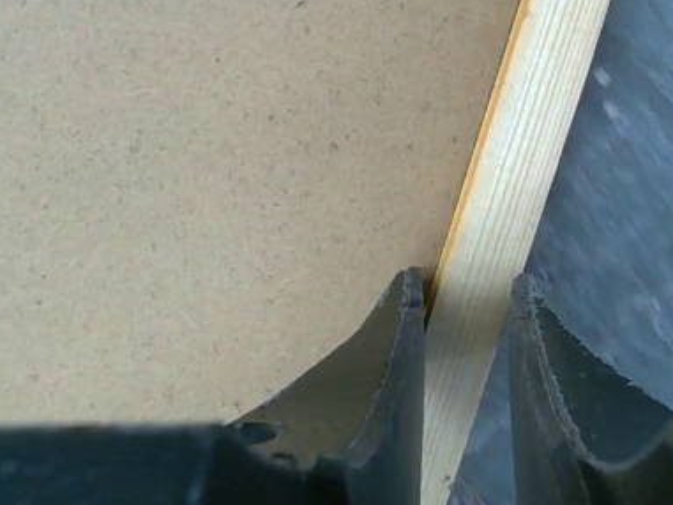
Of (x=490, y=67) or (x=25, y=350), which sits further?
(x=25, y=350)

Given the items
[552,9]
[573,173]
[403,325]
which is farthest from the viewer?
[573,173]

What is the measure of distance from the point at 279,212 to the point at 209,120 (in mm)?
22

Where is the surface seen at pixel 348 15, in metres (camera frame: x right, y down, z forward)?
(0.003, -0.046, 0.147)

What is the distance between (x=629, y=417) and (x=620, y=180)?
3.71 inches

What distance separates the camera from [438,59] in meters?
0.149

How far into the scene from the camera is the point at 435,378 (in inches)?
6.00

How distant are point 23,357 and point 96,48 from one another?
0.215 ft

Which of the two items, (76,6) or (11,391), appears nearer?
(76,6)

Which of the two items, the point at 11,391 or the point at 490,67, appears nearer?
the point at 490,67

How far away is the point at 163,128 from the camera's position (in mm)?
152

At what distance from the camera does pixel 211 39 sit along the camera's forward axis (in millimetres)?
149

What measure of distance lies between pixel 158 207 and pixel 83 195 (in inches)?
0.52

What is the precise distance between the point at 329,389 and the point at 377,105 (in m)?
0.075

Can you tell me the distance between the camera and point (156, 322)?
16.0 cm

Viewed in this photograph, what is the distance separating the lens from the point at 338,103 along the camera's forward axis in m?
0.151

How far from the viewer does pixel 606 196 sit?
0.520 ft

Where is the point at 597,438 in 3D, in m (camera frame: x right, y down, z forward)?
(0.024, 0.017, 0.068)

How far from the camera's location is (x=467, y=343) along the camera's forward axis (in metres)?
0.152

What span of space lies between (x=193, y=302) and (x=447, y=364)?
0.169ft

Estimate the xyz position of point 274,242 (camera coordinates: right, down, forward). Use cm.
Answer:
(-1.2, -0.2, 15.7)

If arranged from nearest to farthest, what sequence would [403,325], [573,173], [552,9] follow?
[403,325] < [552,9] < [573,173]

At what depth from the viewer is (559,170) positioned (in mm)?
157
